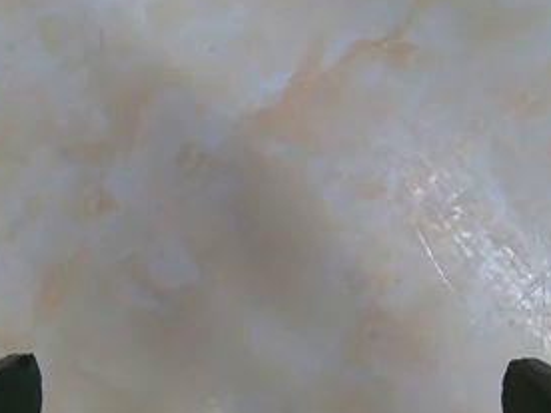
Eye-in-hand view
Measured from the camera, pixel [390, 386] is 21.1 centimetres away.
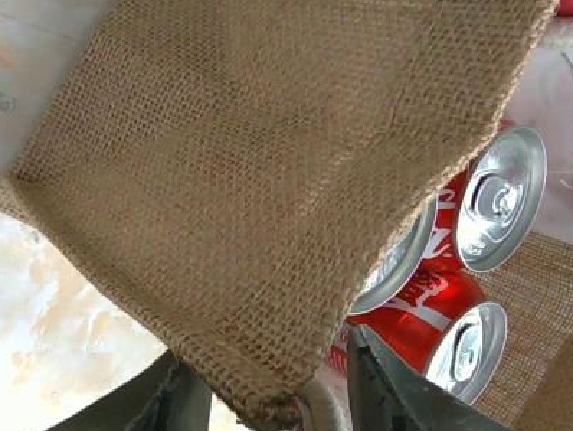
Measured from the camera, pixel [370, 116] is 12.9 centimetres away.
